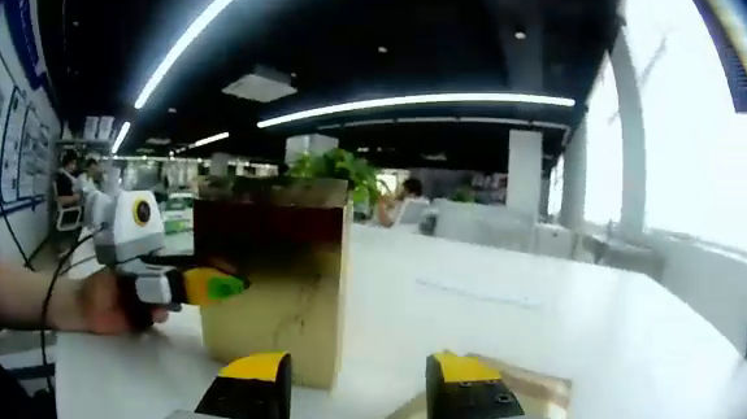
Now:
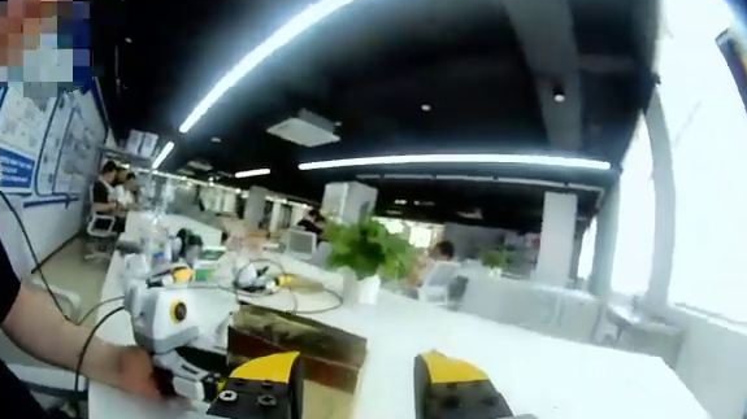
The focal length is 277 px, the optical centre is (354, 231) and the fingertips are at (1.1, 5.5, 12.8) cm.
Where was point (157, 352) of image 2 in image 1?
[120, 260]
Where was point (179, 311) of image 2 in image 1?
[142, 212]
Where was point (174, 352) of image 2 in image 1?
[138, 259]
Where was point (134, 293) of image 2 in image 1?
[93, 204]
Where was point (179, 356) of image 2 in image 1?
[144, 262]
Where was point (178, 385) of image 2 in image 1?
[143, 289]
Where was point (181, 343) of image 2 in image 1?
[145, 251]
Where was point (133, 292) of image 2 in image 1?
[92, 204]
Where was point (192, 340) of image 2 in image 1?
[158, 249]
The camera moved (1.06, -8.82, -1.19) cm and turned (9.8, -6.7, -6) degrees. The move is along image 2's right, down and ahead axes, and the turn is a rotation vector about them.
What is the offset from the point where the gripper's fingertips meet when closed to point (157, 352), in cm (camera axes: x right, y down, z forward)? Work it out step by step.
Same point in image 1: (120, 260)
Lens distortion: too large to triangulate
Depth by eye ~ 21.2 cm
Right of the camera ~ -20.5 cm
Down from the camera ~ 12.5 cm
Offset = (right, down, depth) - fingertips = (-20.5, 12.5, 21.2) - (1.1, 5.5, 12.8) = (-21.6, 7.0, 8.4) cm
Between the fingers? no
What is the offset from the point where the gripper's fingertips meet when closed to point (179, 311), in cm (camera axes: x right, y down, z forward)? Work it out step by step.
Same point in image 1: (142, 212)
Lens distortion: too large to triangulate
Depth by eye ~ 24.7 cm
Right of the camera ~ -19.0 cm
Down from the camera ~ 8.7 cm
Offset = (right, down, depth) - fingertips = (-19.0, 8.7, 24.7) - (1.1, 5.5, 12.8) = (-20.1, 3.2, 11.9) cm
Between the fingers? no
